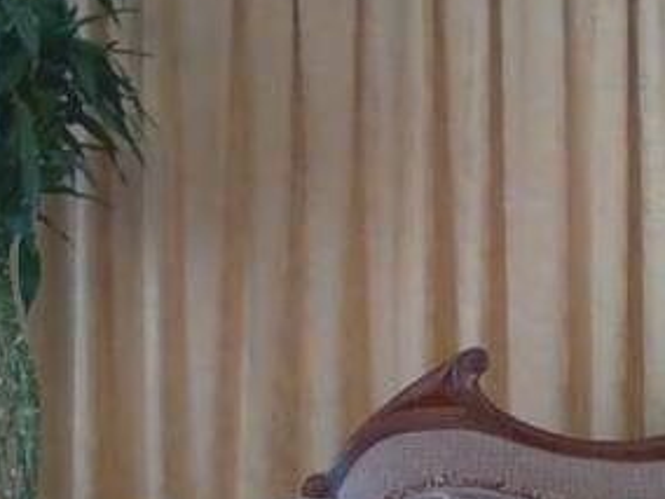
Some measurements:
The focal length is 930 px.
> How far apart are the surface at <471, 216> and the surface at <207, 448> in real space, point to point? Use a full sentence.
The actual distance between the surface at <471, 216> and the surface at <207, 448> is close to 0.94 meters.
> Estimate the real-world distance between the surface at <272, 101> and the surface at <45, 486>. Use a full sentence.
A straight line from the surface at <272, 101> to the surface at <45, 486> would be 1.19 meters long.
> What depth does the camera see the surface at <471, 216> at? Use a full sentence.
The camera is separated from the surface at <471, 216> by 2.38 meters.
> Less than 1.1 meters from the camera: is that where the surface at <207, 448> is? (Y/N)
N
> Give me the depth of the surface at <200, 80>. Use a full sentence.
The surface at <200, 80> has a depth from the camera of 2.50 meters.
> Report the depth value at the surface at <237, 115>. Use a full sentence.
From the viewpoint of this photo, the surface at <237, 115> is 2.49 meters away.
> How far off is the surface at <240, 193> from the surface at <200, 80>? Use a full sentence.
The estimated distance from the surface at <240, 193> to the surface at <200, 80> is 0.32 meters.
